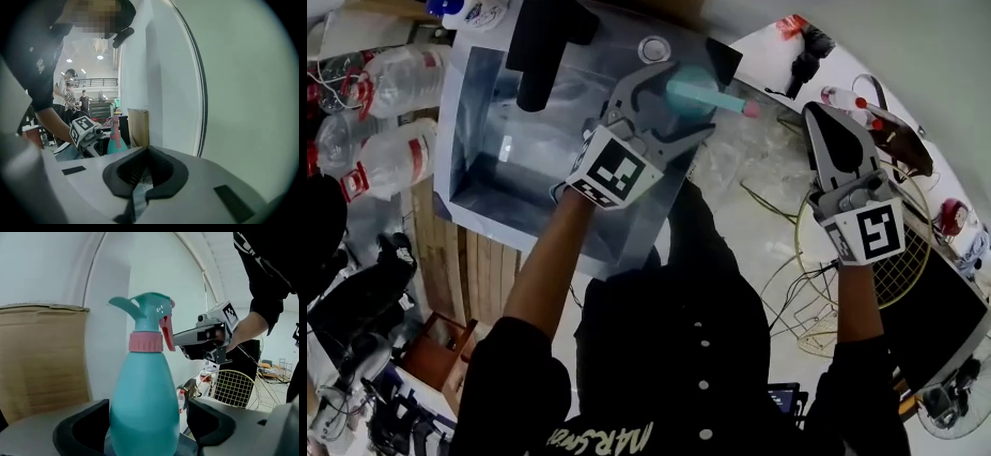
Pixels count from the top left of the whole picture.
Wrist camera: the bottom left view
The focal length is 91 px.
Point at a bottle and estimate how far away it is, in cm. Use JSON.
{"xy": [143, 406], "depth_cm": 6.0}
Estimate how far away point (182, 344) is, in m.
0.199
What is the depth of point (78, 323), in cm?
13.0
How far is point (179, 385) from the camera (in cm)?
91.6
